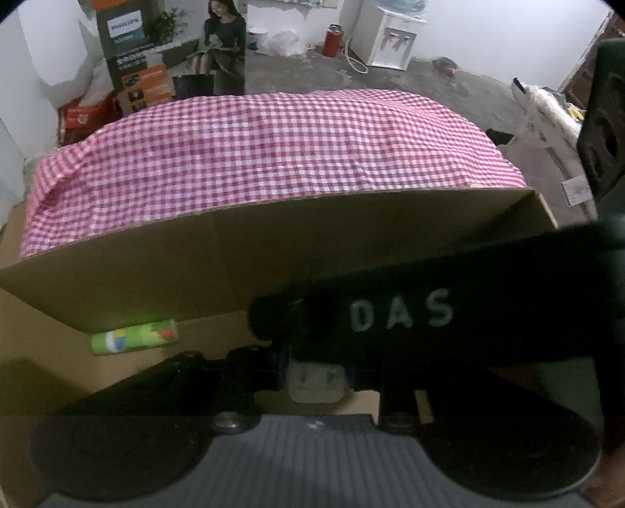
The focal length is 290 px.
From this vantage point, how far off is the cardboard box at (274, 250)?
Approximately 14.4 cm.

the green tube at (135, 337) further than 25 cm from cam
no

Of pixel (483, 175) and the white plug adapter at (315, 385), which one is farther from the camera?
Pixel (483, 175) lies farther out.

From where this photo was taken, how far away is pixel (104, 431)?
Roughly 4.7 cm from the viewpoint.

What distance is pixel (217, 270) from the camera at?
Roughly 14.6 cm.

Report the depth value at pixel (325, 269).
17.8 cm, roughly.

